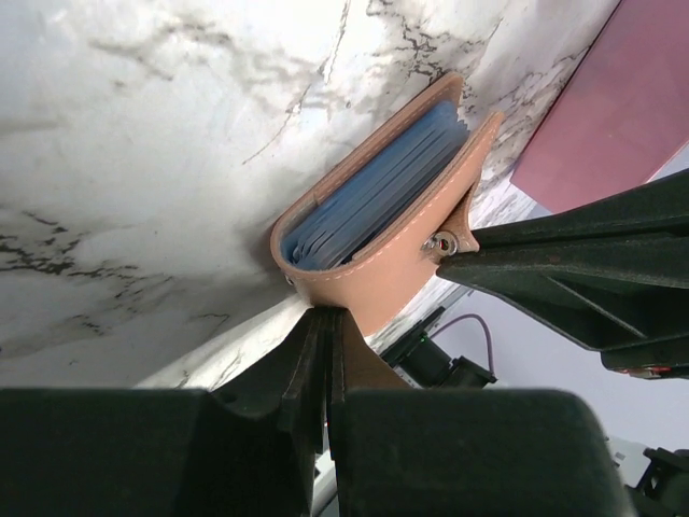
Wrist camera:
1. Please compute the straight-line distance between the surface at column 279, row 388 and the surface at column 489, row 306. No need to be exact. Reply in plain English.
Just about 85cm.
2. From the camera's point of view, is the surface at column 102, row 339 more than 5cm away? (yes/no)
yes
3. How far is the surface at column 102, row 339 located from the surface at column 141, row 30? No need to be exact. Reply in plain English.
Close to 6cm.
